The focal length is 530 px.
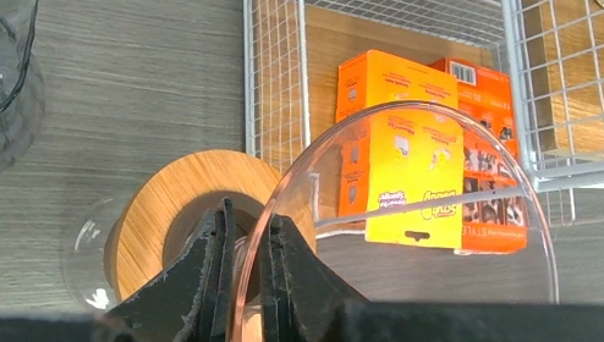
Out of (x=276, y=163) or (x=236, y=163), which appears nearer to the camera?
(x=236, y=163)

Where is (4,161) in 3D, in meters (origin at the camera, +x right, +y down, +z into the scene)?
(-0.175, -0.005, 0.296)

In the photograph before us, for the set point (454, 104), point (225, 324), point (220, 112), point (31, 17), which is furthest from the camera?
point (454, 104)

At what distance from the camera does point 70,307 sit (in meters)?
0.328

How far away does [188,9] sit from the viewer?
402mm

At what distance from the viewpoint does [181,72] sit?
39.2cm

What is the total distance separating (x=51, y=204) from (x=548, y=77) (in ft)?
0.948

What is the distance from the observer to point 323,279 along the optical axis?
94mm

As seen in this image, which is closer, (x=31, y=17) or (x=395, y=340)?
(x=395, y=340)

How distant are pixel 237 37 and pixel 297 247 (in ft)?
1.117

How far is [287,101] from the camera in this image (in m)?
0.424

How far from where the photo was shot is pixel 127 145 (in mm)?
363

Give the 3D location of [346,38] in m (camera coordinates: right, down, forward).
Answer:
(0.039, -0.118, 0.473)

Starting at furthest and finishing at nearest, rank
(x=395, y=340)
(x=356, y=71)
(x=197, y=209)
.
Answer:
(x=356, y=71) > (x=197, y=209) > (x=395, y=340)

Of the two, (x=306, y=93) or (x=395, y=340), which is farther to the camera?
(x=306, y=93)

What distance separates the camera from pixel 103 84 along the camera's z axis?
1.175 ft

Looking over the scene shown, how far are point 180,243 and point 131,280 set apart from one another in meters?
0.025

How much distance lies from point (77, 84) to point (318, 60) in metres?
0.199

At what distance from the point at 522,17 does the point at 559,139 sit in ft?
0.173

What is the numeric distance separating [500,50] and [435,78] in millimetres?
167

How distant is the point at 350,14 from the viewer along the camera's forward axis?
0.482 metres

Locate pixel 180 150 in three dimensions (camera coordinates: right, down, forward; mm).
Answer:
(-90, -15, 384)

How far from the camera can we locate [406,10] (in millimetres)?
523
